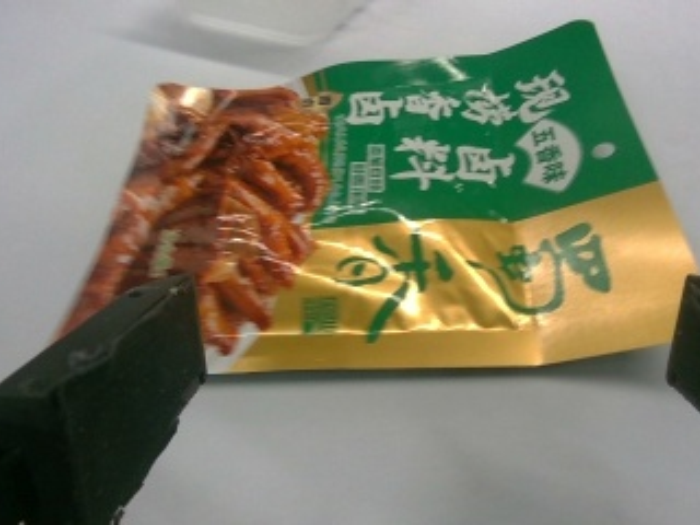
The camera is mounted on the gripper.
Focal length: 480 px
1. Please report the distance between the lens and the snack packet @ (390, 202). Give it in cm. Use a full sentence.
Judging by eye, the snack packet @ (390, 202) is 19.4cm from the camera.
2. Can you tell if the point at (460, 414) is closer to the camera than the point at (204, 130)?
Yes
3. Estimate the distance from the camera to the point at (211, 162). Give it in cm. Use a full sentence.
The point at (211, 162) sits 22.3cm from the camera.
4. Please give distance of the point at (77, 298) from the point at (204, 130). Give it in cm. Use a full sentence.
A string stretched from the point at (77, 298) to the point at (204, 130) would measure 9.6cm.
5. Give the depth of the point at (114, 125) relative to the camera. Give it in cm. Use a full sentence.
Along the camera's viewing axis, the point at (114, 125) is 28.2cm out.
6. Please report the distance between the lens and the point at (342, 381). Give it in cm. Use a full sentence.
Seen from the camera, the point at (342, 381) lies at a depth of 17.1cm.
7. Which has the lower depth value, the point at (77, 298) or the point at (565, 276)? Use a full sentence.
Between the point at (77, 298) and the point at (565, 276), the one more in the foreground is the point at (565, 276).
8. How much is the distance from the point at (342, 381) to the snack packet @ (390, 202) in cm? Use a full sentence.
Going straight from the point at (342, 381) to the snack packet @ (390, 202) covers 7.3cm.
